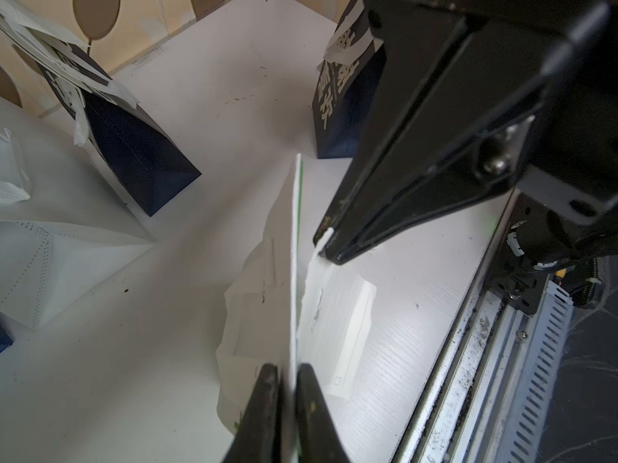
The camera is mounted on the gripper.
farther of the surface at 574,366 and the surface at 180,22: The surface at 180,22.
the surface at 160,286 depth (from camera): 0.328 m.
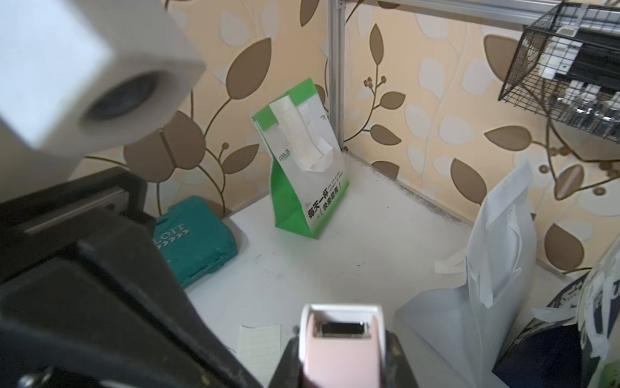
farther of the surface at 42,321 and the surface at 184,260: The surface at 184,260.
the surface at 335,47 depth (from camera): 0.748 m.
